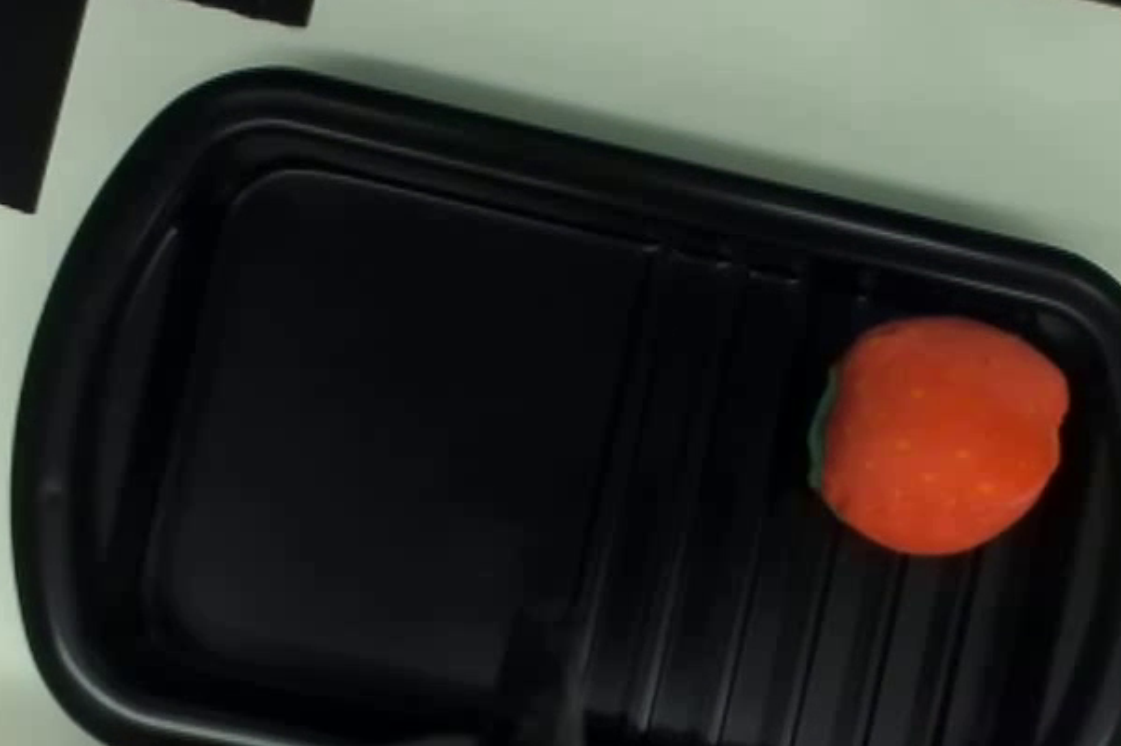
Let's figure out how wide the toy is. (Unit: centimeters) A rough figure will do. roughly 5 cm
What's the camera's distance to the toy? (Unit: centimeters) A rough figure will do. roughly 28 cm
